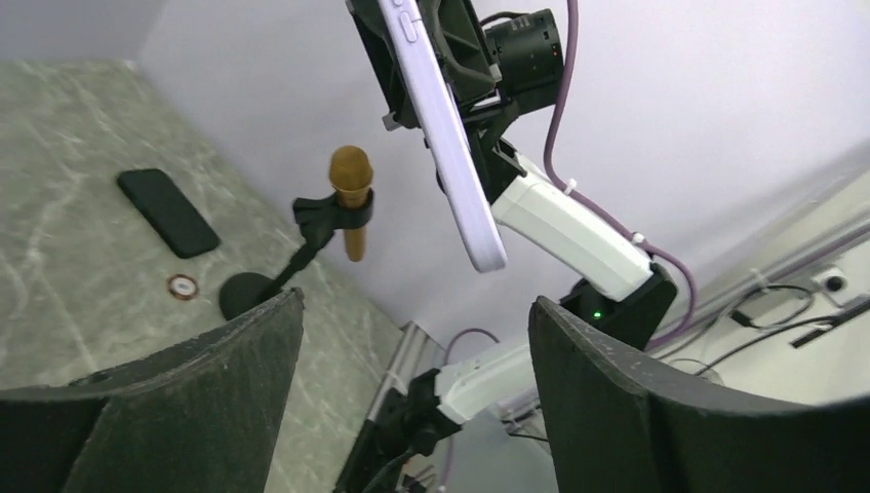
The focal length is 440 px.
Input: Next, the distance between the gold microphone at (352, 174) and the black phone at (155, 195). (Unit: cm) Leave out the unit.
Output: 34.7
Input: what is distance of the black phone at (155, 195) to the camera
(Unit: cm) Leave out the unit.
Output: 62.5
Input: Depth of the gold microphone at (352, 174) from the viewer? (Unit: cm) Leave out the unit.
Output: 47.1
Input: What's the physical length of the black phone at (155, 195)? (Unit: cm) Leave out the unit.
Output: 15.5
